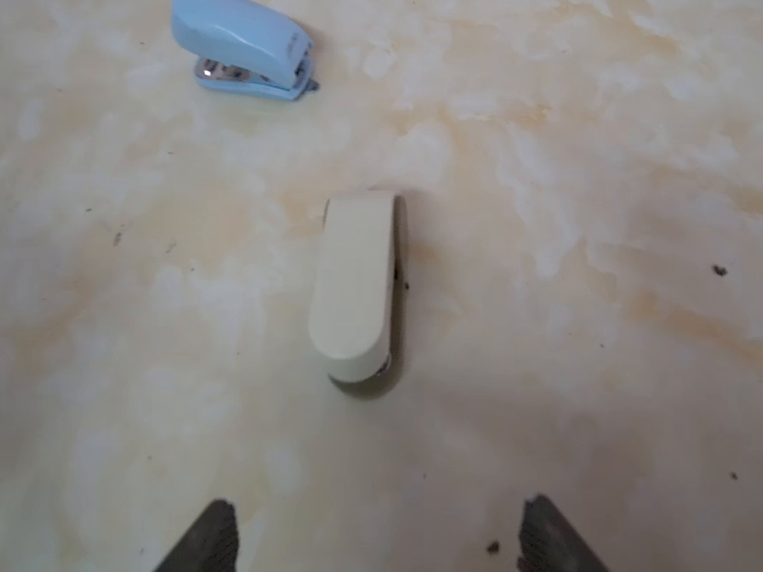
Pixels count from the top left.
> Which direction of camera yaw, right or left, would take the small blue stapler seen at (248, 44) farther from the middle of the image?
right
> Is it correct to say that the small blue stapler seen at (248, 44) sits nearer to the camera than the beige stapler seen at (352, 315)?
no
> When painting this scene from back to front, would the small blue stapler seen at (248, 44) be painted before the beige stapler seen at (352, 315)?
yes
